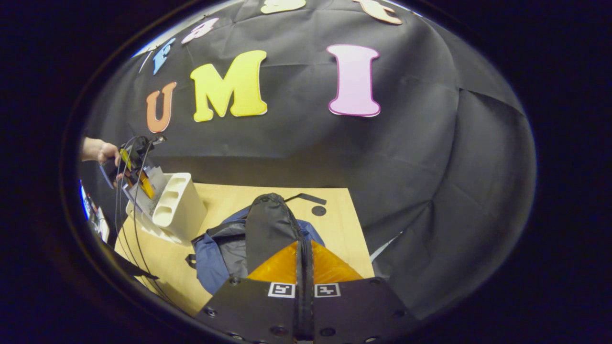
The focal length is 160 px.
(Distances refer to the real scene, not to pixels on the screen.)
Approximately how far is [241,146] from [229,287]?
622mm

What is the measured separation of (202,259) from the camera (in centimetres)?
36.3

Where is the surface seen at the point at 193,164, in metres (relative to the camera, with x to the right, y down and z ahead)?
(-0.569, -0.134, 0.664)

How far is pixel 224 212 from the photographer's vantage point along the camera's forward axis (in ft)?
1.967

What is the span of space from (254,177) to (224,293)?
672 millimetres

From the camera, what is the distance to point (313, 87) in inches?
16.41

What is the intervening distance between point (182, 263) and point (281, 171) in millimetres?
584

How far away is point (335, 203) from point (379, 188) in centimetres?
20.2

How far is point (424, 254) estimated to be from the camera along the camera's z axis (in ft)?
1.667

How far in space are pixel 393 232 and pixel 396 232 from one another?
1.7cm

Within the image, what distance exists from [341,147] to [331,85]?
25.3 centimetres

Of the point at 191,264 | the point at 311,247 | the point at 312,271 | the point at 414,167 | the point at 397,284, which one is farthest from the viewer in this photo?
the point at 397,284

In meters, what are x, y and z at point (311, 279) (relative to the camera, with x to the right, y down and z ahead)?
(0.005, 0.065, 0.081)

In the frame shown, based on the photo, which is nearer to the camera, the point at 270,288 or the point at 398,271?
the point at 270,288

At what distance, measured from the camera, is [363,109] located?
42.5 centimetres

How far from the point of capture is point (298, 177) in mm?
676

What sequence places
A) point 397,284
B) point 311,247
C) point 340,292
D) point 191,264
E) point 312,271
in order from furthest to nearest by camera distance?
1. point 397,284
2. point 191,264
3. point 311,247
4. point 312,271
5. point 340,292

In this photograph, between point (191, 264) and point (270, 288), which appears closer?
point (270, 288)

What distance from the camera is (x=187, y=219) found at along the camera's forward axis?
1.423ft

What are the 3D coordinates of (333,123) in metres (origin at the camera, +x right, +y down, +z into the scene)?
(0.100, -0.243, 0.488)

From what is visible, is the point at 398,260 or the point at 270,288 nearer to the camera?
the point at 270,288

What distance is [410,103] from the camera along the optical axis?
0.372 metres

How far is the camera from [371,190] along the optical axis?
24.95 inches
